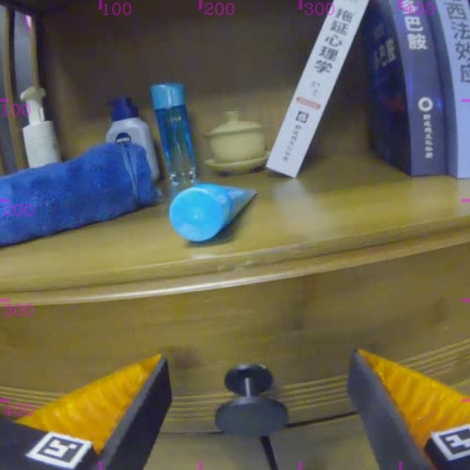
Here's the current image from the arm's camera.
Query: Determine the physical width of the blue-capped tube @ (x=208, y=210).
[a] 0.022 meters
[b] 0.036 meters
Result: b
